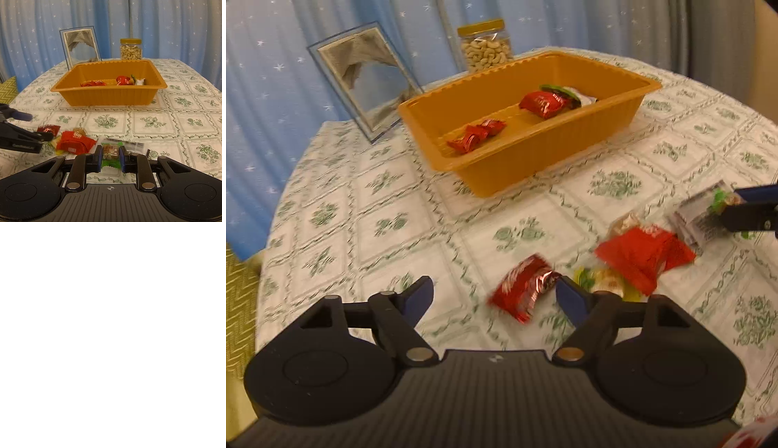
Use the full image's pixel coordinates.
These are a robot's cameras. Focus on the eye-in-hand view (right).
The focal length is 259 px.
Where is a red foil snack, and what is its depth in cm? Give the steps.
Position in the image: (524, 292)
Endpoints: (506, 274), (539, 297)
Apparent span = √((539 − 506)² + (297 − 274)²) = 40 px
True span ≈ 2.6 cm
Distance = focal length × true span ÷ apparent span = 259 × 2.6 ÷ 40 = 16.8 cm
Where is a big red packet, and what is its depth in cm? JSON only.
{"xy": [645, 256], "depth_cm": 13.6}
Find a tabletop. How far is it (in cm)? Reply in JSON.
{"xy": [405, 220], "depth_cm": 24.8}
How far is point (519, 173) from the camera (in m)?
0.24
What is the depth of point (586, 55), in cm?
53.6
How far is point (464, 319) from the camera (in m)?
0.16
